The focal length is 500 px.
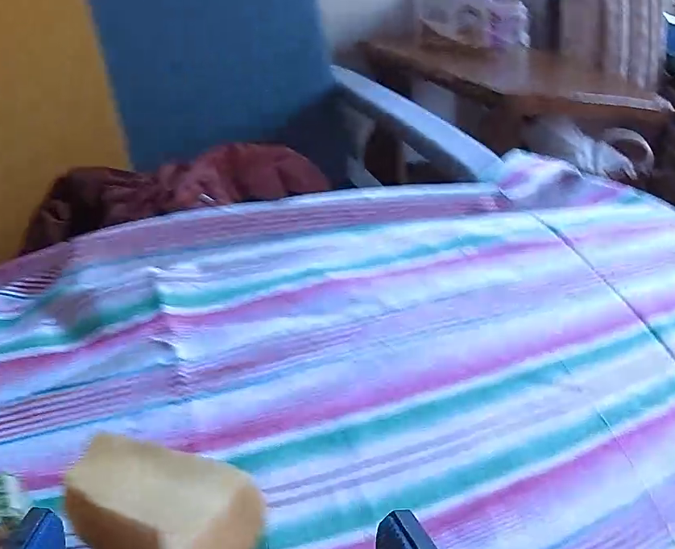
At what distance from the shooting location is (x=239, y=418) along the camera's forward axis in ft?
0.840

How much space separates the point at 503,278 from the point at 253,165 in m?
0.414

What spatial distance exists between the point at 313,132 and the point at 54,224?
0.505 m

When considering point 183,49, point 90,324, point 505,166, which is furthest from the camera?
point 183,49

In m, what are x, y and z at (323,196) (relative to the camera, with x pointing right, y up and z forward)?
(-0.011, 0.069, 0.436)

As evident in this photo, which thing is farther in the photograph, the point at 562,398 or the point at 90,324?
the point at 90,324

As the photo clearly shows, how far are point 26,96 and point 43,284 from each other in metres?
0.514

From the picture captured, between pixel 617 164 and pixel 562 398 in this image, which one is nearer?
pixel 562 398

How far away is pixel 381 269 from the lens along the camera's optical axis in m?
0.363

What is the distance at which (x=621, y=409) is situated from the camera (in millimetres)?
262

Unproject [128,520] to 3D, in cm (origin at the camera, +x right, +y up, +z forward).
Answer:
(-7.6, -9.0, 15.5)

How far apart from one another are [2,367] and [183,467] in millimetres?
196

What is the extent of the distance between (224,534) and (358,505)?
0.245ft

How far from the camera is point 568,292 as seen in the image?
35.1cm

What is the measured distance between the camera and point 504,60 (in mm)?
963

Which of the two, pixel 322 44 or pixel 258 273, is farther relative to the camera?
pixel 322 44

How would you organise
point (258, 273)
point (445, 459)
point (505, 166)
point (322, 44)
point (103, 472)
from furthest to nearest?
point (322, 44)
point (505, 166)
point (258, 273)
point (445, 459)
point (103, 472)

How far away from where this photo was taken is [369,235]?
401 millimetres

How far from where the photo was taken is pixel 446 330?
1.031 feet

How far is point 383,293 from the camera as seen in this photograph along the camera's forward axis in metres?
0.342

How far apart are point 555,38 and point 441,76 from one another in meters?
0.695

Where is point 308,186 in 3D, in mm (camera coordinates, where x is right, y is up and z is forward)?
(-38, 126, 706)

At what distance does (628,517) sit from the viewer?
0.669 ft
